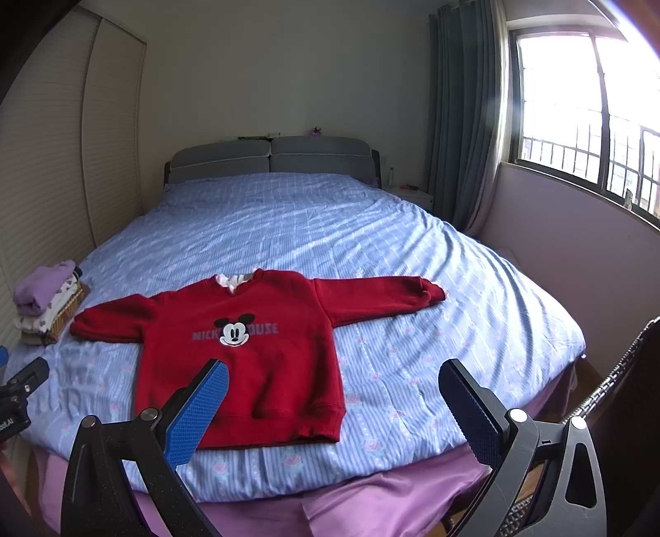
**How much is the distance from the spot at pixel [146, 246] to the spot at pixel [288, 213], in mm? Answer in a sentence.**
The real-world distance between the spot at pixel [146, 246] and the spot at pixel [288, 213] is approximately 617 millimeters.

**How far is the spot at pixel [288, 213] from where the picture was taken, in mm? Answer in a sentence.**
The scene depth at the spot at pixel [288, 213] is 1062 millimeters.

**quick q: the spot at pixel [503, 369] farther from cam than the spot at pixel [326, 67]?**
nope

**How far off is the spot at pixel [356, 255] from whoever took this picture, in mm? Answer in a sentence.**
The spot at pixel [356, 255] lies at roughly 734 millimeters from the camera.

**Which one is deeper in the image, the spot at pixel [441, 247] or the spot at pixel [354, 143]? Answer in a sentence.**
From the camera's viewpoint, the farther of the spot at pixel [354, 143] and the spot at pixel [441, 247] is the spot at pixel [354, 143].

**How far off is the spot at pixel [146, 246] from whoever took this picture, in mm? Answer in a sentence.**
The distance from the camera to the spot at pixel [146, 246] comes out to 757 millimeters.

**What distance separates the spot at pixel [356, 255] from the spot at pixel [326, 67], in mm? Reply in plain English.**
Straight-line distance, the spot at pixel [356, 255] to the spot at pixel [326, 67]: 2201 millimeters.

